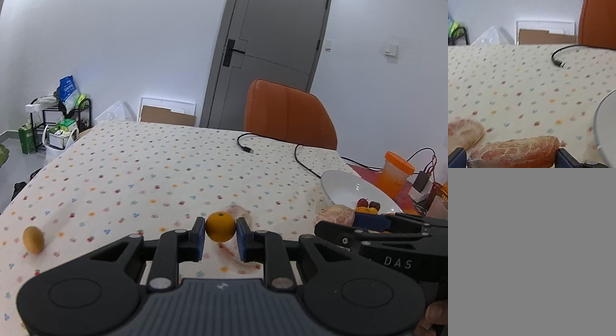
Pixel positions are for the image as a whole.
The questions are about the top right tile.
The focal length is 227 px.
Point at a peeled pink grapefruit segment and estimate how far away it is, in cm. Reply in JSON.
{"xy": [514, 156], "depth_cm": 12.2}
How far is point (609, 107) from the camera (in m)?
0.23
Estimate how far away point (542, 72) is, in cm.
39.7
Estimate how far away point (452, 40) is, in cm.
183.7
